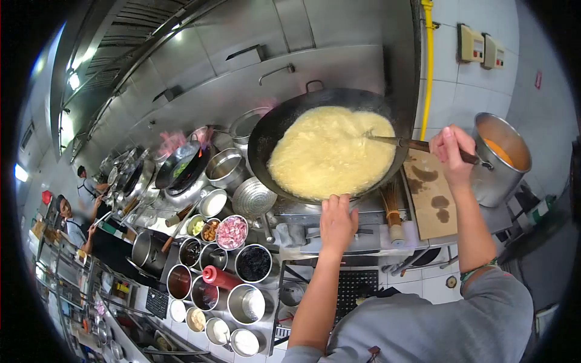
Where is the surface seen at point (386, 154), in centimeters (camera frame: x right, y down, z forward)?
(32.2, -11.2, 65.5)

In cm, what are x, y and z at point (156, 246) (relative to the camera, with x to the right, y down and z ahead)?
(-130.7, 55.8, 121.3)

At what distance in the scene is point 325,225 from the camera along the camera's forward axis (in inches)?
17.39

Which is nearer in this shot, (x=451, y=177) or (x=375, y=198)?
(x=451, y=177)

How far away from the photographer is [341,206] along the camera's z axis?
1.435ft

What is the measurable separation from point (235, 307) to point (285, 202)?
1.833 feet

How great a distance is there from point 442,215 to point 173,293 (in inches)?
49.59

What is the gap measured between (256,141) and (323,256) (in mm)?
610

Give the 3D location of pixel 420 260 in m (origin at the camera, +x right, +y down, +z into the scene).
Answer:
(0.943, 0.617, 1.178)

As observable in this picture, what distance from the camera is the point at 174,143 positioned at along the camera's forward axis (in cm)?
139.3

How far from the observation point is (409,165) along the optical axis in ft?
2.675

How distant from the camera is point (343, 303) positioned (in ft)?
4.026

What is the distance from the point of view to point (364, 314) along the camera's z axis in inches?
12.81

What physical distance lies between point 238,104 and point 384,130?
1.028m

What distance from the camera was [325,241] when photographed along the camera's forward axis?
425 millimetres

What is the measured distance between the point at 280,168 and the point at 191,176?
2.472 feet

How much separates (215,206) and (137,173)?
5.075ft

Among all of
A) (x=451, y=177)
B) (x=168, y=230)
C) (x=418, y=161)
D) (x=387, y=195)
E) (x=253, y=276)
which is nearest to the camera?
(x=451, y=177)

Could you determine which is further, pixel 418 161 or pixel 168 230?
pixel 168 230

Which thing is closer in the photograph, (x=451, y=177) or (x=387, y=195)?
(x=451, y=177)

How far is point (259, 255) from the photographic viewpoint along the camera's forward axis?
694 millimetres

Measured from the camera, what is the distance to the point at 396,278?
123.8cm

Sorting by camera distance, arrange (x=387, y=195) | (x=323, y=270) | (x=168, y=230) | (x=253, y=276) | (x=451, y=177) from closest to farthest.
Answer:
1. (x=451, y=177)
2. (x=323, y=270)
3. (x=253, y=276)
4. (x=387, y=195)
5. (x=168, y=230)
